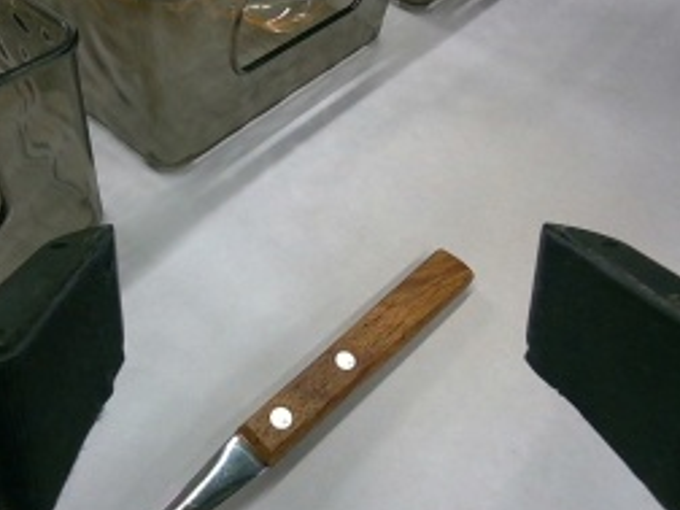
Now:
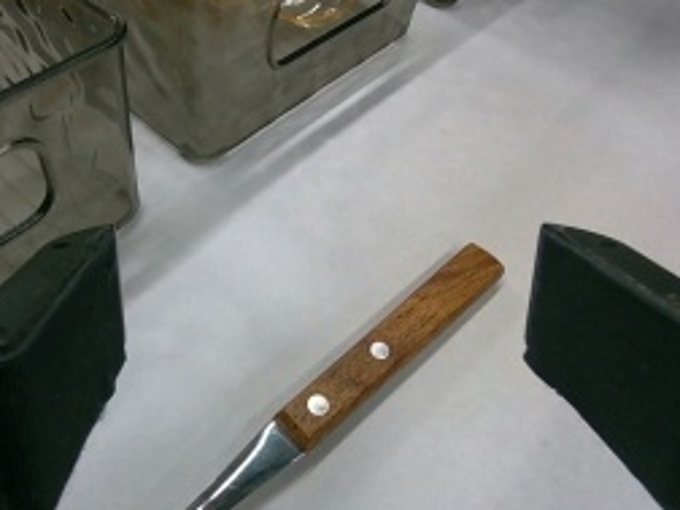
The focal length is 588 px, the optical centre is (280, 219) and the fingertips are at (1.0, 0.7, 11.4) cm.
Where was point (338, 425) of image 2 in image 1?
[302, 437]
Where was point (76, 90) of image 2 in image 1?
[31, 98]
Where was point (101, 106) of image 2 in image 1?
[58, 114]
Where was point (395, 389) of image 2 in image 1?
[362, 400]
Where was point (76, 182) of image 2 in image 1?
[35, 191]
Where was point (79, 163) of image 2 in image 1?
[38, 172]
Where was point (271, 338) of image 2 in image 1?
[235, 349]
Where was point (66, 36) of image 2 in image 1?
[20, 43]
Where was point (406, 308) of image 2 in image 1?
[373, 317]
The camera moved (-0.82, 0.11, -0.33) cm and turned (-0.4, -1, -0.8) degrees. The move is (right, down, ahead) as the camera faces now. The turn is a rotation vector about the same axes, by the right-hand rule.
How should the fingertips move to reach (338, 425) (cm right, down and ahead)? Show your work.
In image 1: (302, 437)
Lens distortion: small
Corrected for the turn = (302, 437) rotated by (0.4, 1, 0.8) degrees = (309, 433)
Parallax in x = 309 - 338 = -29 px
Pixels from centre = 309 - 280 = 29 px
Depth = (focal length * move right - pixels from centre * move ahead) / parallax = (588 * (-0.82) - 29 * (-0.33)) / (-29) = (-482.16 - (-9.57)) / (-29) = -472.59 / (-29) = 16.3 cm
Right of the camera = (x - centre x) * depth / focal length = (338 - 280) * 16.3 / 588 = 1.6 cm
Down from the camera = (y - centre y) * depth / focal length = (425 - 219) * 16.3 / 588 = 5.7 cm
From the fingertips = (right, down, depth) - fingertips = (1.6, 5.7, 16.3) - (1.0, 0.7, 11.4) = (0.6, 5.0, 4.9) cm
Is that point where the fingertips would close? no
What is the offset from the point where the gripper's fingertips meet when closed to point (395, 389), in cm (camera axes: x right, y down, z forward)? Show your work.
In image 1: (362, 400)
Lens distortion: small
Corrected for the turn = (362, 400) rotated by (0.4, 1, 0.8) degrees = (370, 397)
Parallax in x = 370 - 395 = -25 px
Pixels from centre = 370 - 280 = 90 px
Depth = (focal length * move right - pixels from centre * move ahead) / parallax = (588 * (-0.82) - 90 * (-0.33)) / (-25) = (-482.16 - (-29.7)) / (-25) = -452.46 / (-25) = 18.1 cm
Right of the camera = (x - centre x) * depth / focal length = (395 - 280) * 18.1 / 588 = 3.5 cm
Down from the camera = (y - centre y) * depth / focal length = (389 - 219) * 18.1 / 588 = 5.2 cm
From the fingertips = (right, down, depth) - fingertips = (3.5, 5.2, 18.1) - (1.0, 0.7, 11.4) = (2.5, 4.5, 6.7) cm
Is that point where the fingertips would close? no
